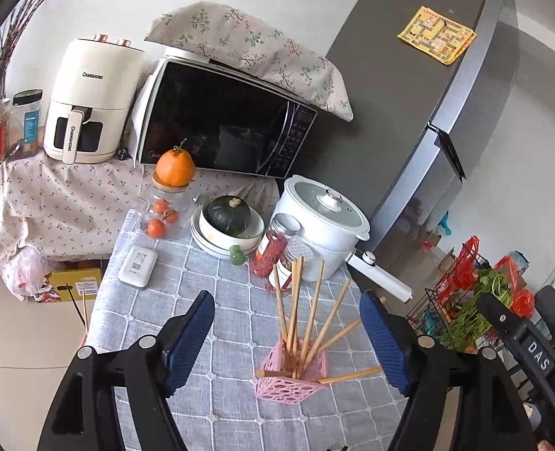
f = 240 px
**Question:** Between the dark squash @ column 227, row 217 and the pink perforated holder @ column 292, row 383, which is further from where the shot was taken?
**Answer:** dark squash

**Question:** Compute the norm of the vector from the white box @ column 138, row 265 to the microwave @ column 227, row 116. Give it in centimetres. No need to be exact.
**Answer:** 38

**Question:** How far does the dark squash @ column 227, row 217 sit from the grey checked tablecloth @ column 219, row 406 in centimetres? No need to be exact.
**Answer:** 36

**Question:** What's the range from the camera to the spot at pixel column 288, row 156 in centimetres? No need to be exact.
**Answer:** 69

